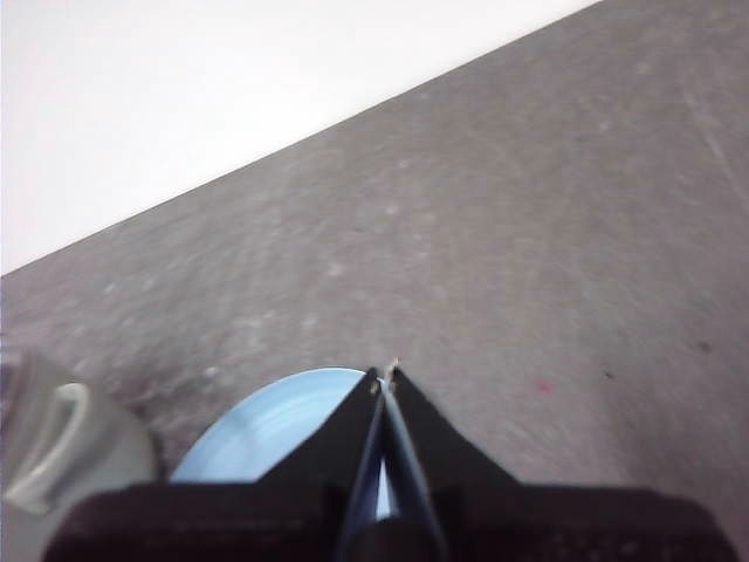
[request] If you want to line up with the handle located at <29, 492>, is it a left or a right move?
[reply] left
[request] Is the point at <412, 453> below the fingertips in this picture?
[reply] yes
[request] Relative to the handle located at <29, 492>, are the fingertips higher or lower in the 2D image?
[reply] higher
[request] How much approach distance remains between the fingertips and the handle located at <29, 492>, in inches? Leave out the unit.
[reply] 3.9
